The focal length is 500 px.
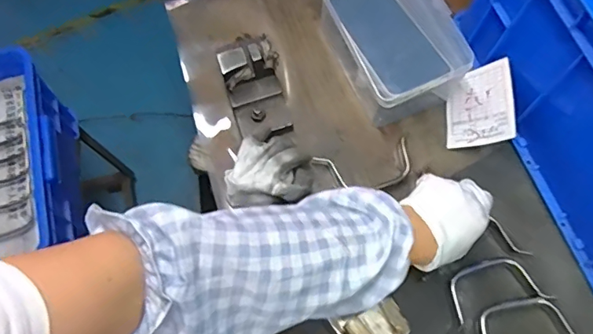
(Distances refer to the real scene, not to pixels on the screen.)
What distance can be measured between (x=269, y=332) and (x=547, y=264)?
32.3 cm

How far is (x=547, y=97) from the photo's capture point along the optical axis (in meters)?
0.564

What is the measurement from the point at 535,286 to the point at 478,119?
191 millimetres

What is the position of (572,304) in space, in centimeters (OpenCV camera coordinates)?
(28.0, 13.9, 52.8)

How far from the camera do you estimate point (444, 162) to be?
1.937 ft

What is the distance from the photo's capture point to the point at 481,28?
1.923 ft

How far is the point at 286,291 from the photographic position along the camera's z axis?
38.1cm

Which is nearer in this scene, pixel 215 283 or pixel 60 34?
pixel 215 283

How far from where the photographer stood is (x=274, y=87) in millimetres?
594

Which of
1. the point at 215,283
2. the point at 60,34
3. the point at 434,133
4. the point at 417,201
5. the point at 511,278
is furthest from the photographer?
the point at 60,34

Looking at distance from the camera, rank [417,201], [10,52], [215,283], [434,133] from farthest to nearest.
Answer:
[10,52] → [434,133] → [417,201] → [215,283]

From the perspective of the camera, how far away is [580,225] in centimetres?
55.6

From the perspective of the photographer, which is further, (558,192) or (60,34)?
(60,34)

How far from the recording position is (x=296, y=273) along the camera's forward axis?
15.04 inches

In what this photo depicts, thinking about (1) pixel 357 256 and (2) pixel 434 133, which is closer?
(1) pixel 357 256

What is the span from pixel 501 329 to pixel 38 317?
0.442 m

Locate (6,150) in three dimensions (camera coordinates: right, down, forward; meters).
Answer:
(-0.472, -0.027, 0.785)

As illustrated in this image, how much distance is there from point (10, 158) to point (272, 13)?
483mm

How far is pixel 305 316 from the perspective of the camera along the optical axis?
40.2 cm

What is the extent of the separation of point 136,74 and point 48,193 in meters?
1.031

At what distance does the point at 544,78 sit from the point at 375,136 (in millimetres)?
195

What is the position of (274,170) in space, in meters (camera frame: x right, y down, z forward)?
(-0.023, 0.004, 0.519)

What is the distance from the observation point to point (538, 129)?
579 millimetres
